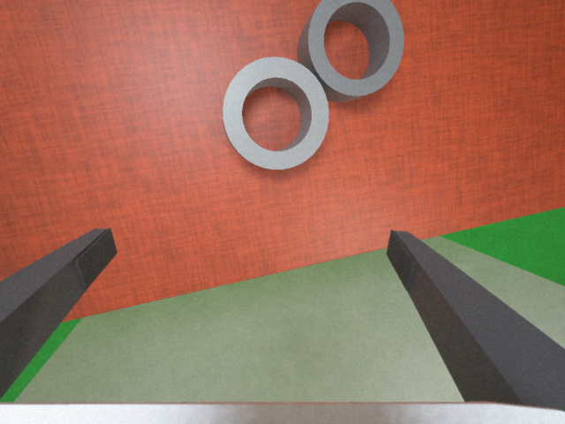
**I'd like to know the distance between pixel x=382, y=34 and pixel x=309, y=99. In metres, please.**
0.115

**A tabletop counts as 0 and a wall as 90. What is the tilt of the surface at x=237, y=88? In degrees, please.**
0

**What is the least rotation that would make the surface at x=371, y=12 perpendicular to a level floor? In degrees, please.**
0

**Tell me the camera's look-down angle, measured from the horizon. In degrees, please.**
74

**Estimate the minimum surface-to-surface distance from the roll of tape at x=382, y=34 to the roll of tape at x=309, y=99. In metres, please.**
0.004

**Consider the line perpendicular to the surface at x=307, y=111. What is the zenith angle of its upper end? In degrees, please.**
89

